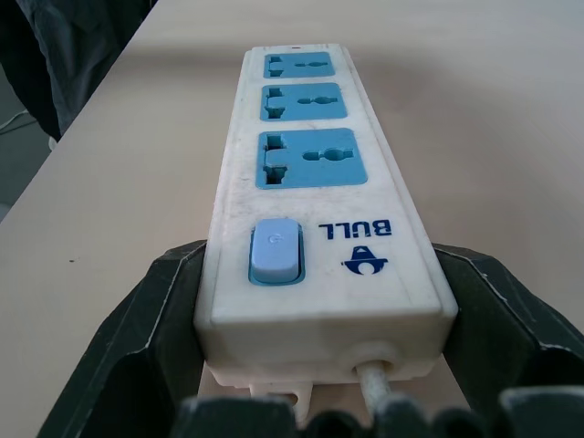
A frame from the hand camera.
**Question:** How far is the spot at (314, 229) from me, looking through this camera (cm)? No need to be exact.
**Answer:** Depth: 9 cm.

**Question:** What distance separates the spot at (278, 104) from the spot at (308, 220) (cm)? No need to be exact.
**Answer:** I get 7 cm.

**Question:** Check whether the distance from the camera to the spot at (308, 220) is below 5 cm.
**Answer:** No.

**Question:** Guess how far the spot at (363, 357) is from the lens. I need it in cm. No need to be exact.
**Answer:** It's 8 cm away.

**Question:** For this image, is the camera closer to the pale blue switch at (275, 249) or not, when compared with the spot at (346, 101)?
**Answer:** Yes.

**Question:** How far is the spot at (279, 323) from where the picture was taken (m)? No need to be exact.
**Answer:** Maybe 0.07 m.

